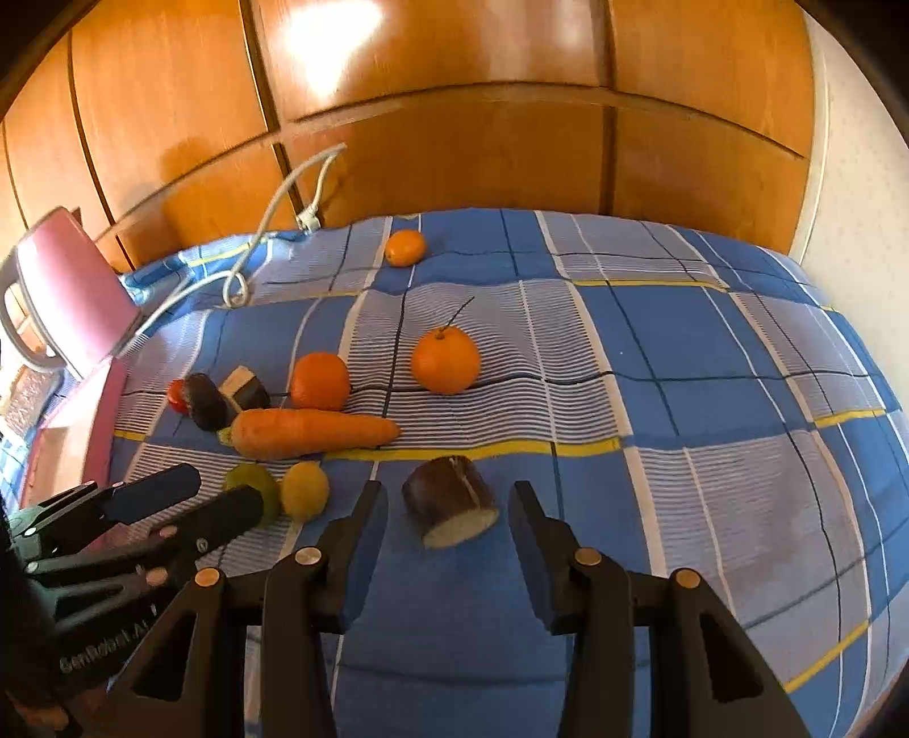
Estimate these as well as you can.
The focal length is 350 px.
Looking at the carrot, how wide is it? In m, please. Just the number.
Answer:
0.023
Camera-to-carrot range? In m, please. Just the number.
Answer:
0.169
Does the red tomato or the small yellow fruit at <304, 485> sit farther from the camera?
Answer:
red tomato
